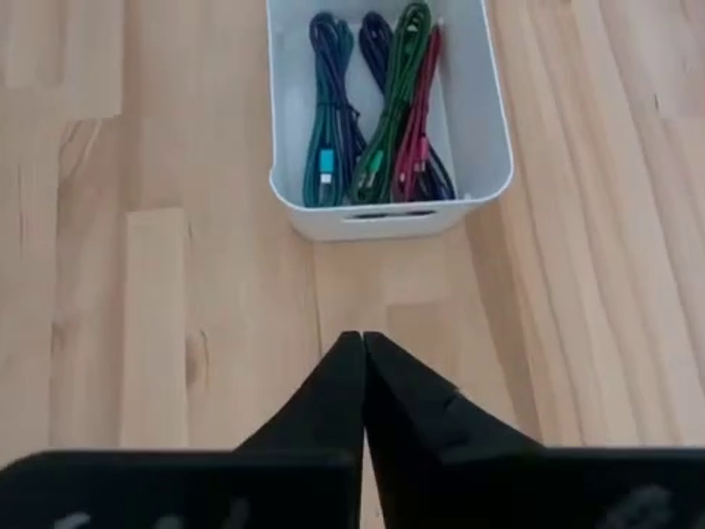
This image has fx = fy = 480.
Input: How far forward along the gripper's axis does the white tray located at column 387, row 221 sit relative to the gripper's fingertips in cm? A rough figure will do. Tell me briefly.
Output: 20 centimeters or so.
Input: hand lined up w/ the white tray located at column 387, row 221 to within 2 centimeters? Answer yes or no.
Output: No
